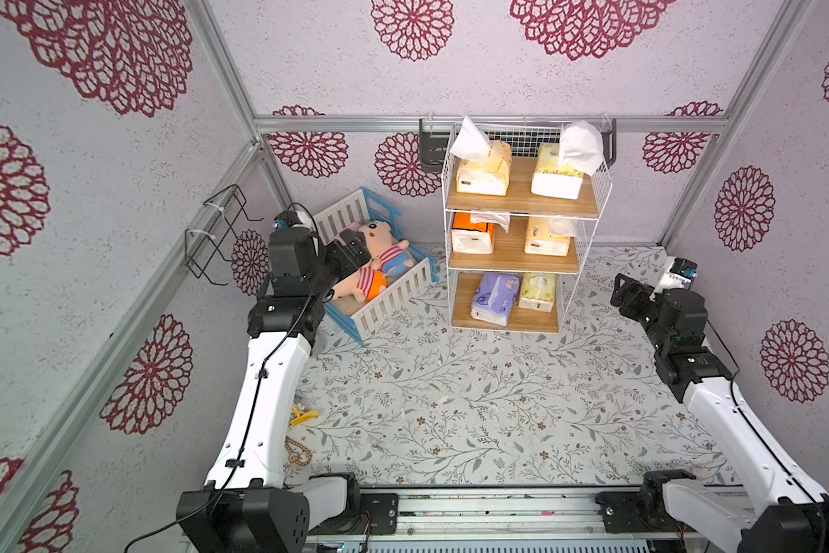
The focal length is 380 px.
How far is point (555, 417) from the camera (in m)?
0.884
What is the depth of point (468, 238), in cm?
83.8
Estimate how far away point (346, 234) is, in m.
0.658
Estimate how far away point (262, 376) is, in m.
0.450
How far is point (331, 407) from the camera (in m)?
0.897
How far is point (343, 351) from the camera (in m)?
0.999
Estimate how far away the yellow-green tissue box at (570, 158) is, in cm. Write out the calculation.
Real span ≈ 15.9 cm
Endpoints: (562, 198), (577, 119)
Apparent span = √((577 − 562)² + (198 − 119)²) = 80 px
Distance from the camera = focal length × real span / apparent span = 380 × 15.9 / 80 = 75.5 cm
